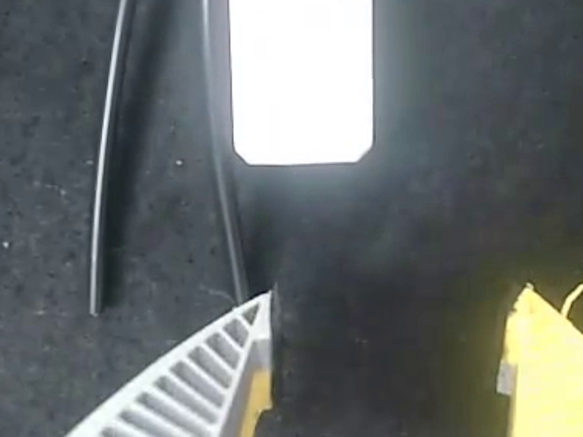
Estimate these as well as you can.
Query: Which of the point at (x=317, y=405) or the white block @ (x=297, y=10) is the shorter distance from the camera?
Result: The white block @ (x=297, y=10)
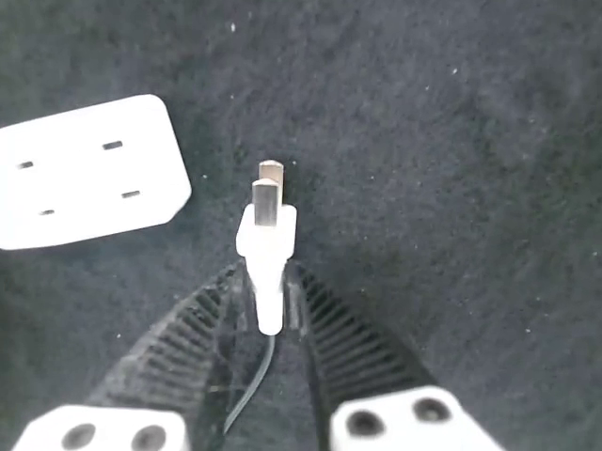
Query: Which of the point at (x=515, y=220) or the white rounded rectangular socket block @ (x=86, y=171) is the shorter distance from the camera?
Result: The white rounded rectangular socket block @ (x=86, y=171)
